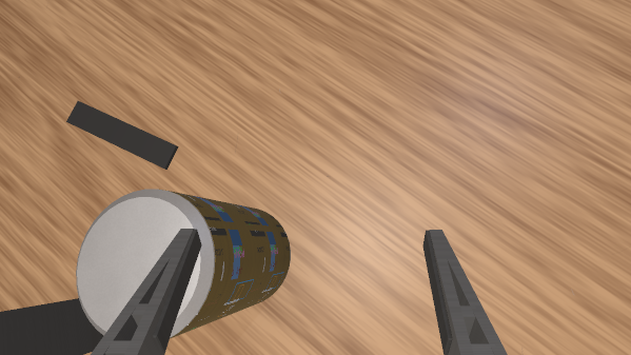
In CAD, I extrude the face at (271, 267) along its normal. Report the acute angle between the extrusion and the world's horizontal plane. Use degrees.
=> 0 deg.
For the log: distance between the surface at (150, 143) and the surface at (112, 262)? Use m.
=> 0.161 m.
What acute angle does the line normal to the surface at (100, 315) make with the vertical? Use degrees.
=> 0 deg.
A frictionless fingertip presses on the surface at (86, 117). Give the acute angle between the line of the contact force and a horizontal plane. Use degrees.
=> 90 deg.
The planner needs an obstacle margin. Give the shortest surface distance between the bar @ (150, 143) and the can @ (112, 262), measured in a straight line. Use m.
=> 0.060 m.
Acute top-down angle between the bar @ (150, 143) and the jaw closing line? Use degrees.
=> 24 deg.
